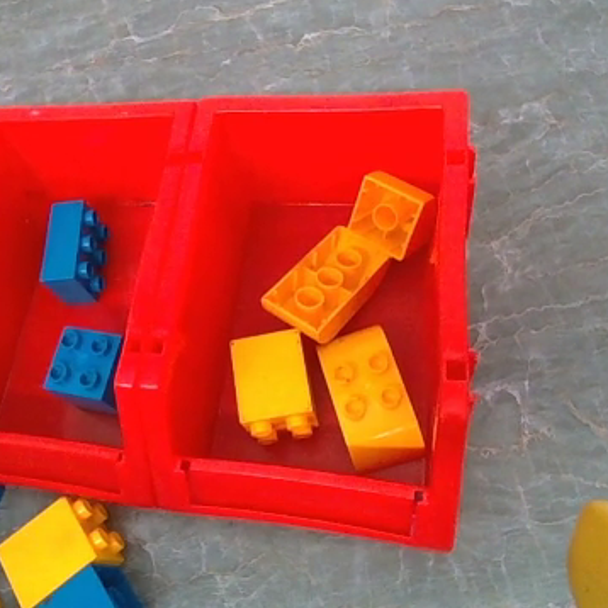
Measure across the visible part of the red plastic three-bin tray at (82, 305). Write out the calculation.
True size ~ 18.3 cm
Opposite edges: (82, 106), (82, 493)
Size in pixels = 493 - 106 = 387 px
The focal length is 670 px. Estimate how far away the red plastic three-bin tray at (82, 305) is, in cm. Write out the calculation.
Depth = focal length * true size / size in pixels = 670 * 18.3 / 387 = 31.7 cm
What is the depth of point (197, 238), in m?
0.29
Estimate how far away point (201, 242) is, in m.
0.29
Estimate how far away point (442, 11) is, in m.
0.40
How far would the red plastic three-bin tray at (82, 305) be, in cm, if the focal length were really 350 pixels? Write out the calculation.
Depth = focal length * true size / size in pixels = 350 * 18.3 / 387 = 16.6 cm
